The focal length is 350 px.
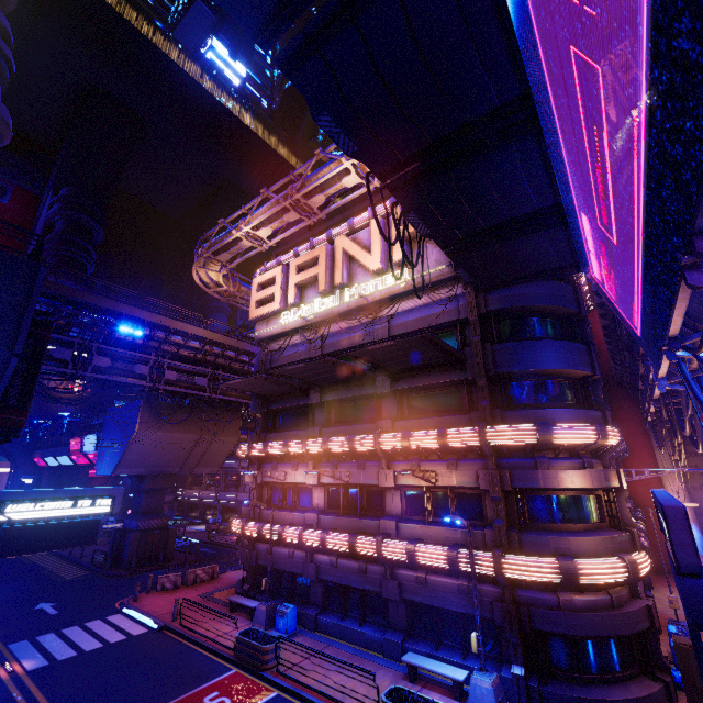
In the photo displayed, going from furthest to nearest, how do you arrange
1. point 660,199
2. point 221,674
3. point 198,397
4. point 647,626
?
1. point 198,397
2. point 221,674
3. point 647,626
4. point 660,199

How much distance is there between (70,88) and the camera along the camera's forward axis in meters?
58.2

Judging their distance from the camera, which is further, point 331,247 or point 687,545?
point 331,247

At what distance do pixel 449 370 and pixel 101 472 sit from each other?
31911mm

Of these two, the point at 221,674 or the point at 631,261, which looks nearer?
the point at 631,261

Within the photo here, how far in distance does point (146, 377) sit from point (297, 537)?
17558 mm

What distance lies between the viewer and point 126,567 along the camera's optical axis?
29.1 metres

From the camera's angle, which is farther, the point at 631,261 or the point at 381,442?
the point at 381,442

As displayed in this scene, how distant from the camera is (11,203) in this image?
5822 centimetres

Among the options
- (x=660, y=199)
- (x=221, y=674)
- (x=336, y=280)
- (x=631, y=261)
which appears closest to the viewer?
(x=660, y=199)

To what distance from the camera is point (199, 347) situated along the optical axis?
100ft

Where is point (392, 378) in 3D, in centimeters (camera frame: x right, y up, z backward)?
(214, -140, -1828)

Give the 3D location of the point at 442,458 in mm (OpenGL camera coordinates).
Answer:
(4165, -4923, -16156)

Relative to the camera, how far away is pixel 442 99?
26.1ft

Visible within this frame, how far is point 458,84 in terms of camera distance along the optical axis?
300 inches

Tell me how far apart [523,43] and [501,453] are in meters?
13.4

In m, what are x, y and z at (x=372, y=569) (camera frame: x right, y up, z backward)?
(1.02, -10.36, -16.70)

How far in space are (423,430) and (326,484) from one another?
23.1 feet

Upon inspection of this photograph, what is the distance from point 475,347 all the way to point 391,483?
301 inches

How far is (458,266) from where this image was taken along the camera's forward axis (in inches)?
567

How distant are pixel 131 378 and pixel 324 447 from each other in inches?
692

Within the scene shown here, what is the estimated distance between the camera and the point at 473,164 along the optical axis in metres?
9.65

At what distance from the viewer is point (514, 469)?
14.2 metres
